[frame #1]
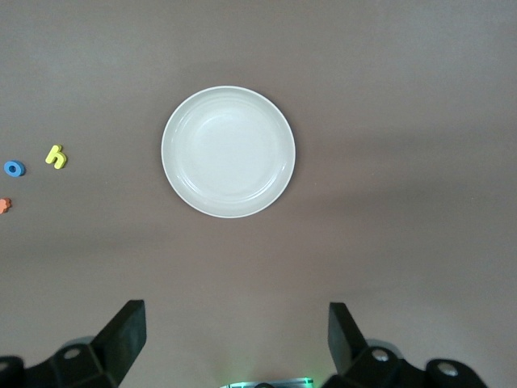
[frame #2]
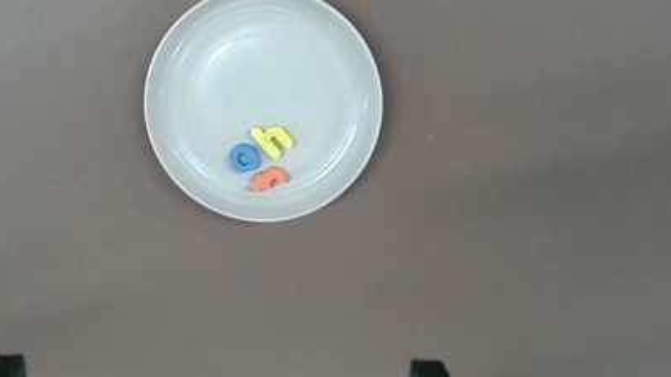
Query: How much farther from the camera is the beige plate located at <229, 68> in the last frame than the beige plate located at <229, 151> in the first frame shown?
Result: 0.074 m
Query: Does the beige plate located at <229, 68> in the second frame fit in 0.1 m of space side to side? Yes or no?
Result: no
